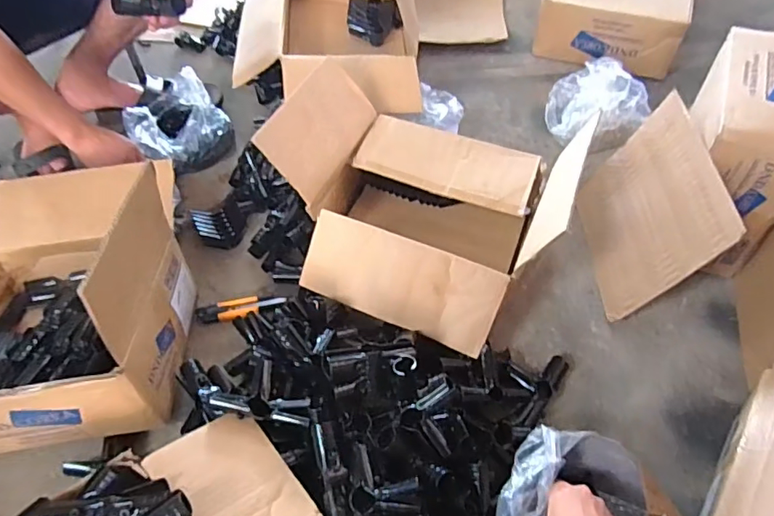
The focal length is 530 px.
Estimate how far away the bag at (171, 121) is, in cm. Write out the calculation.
Edge pixels: (150, 76), (216, 164)
True size ≈ 22.5 cm
Size in the image = √((216 − 150)² + (164 − 76)²) = 110 px
Depth = focal length × true size / size in the image = 530 × 22.5 / 110 = 108.4 cm
